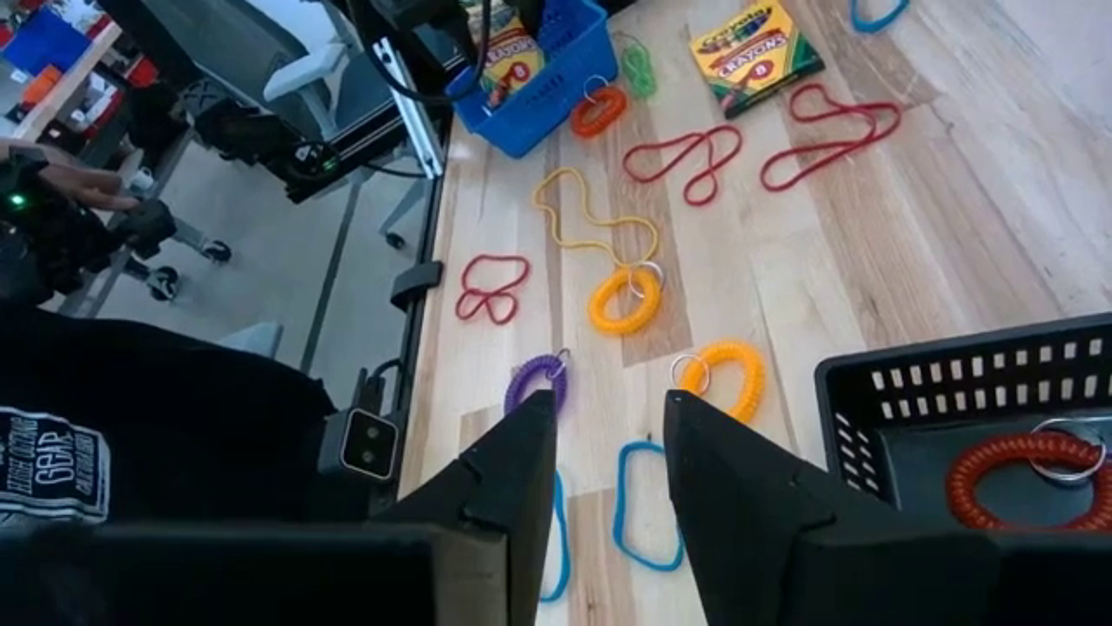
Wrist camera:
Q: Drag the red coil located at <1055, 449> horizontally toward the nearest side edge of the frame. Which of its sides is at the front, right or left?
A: right
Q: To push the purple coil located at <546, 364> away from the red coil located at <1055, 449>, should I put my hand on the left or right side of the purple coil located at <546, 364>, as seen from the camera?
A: right
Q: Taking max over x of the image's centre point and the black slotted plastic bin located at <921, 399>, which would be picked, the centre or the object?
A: the object
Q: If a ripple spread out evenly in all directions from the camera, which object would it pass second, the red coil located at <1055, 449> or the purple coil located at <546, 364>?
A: the purple coil
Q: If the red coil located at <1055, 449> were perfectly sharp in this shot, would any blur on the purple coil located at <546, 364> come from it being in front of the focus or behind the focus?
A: behind the focus
